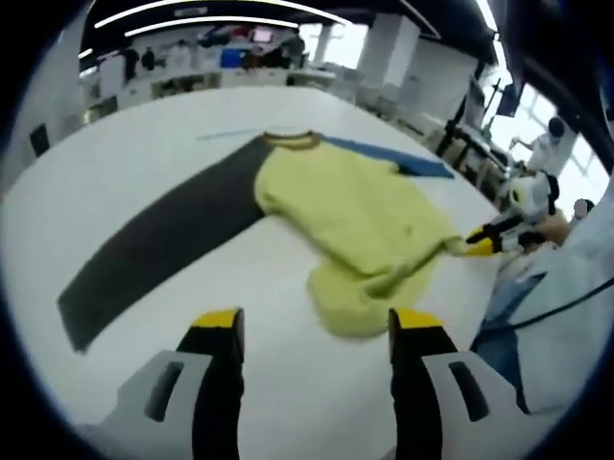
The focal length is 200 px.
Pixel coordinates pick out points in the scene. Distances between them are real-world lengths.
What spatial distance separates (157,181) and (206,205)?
0.119m

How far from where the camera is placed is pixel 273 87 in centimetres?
85.1

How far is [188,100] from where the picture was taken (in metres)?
0.567

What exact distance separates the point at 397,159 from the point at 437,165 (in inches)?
7.91

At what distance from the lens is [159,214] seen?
20.8 centimetres

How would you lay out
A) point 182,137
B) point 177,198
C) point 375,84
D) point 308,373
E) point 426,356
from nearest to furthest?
point 426,356, point 308,373, point 177,198, point 182,137, point 375,84

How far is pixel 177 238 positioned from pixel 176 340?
11.5cm

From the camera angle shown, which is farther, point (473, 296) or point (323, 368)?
point (473, 296)

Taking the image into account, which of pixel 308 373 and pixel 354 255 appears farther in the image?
pixel 354 255

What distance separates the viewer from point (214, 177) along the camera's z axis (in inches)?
10.90

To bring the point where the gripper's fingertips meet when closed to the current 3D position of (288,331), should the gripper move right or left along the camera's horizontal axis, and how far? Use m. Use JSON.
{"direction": "left", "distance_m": 0.021}

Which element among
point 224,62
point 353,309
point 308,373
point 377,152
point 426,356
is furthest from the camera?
point 224,62

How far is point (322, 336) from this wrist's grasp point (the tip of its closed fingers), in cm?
6.5

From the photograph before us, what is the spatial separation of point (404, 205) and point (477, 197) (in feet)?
1.321

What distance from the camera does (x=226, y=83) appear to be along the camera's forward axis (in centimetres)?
164.0

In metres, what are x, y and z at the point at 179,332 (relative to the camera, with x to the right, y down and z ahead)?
(-0.119, 0.095, 0.132)

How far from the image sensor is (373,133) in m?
0.599

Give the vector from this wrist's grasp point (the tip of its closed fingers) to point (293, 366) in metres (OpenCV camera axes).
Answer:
(-0.015, 0.068, 0.015)

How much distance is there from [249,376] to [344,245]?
0.164 m

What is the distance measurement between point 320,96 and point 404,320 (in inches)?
41.34

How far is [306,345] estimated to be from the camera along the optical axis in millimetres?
155

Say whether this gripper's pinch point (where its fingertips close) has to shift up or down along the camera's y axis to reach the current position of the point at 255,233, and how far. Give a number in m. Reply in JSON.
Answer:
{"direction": "up", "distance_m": 0.040}

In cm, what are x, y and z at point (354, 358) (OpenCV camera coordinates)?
(3.6, 12.2, 15.3)

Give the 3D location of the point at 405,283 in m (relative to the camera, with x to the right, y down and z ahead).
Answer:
(0.109, 0.070, 0.221)

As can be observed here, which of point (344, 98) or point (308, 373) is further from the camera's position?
point (344, 98)

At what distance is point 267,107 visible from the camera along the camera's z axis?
57.2cm

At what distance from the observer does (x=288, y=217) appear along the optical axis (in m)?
0.255
